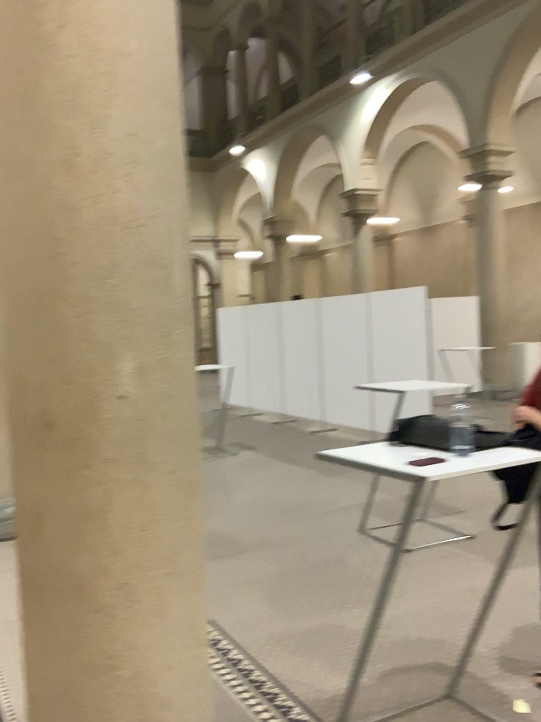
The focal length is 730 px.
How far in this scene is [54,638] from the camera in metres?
1.88

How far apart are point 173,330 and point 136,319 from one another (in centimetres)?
10

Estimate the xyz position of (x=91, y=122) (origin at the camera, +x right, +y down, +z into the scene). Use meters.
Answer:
(-0.45, -0.61, 1.84)

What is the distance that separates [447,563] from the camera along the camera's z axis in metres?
4.66

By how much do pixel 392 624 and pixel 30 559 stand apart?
93.8 inches

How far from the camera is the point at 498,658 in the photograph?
3330 mm

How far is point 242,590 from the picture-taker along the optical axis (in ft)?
14.2

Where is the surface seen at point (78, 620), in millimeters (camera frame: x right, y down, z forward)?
(-499, 676, 1893)

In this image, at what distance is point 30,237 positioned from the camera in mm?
1855

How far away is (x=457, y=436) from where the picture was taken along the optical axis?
2.79 m

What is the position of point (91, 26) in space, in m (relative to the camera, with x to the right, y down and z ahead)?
(-0.45, -0.85, 1.83)

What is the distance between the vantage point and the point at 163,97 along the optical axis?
184 centimetres

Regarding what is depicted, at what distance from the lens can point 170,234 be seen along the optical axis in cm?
185

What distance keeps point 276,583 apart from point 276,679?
1.19m

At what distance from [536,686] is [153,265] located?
2473 millimetres

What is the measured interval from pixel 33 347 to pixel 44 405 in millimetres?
153

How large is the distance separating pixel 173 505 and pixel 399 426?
1257mm

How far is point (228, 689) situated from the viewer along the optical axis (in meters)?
3.08
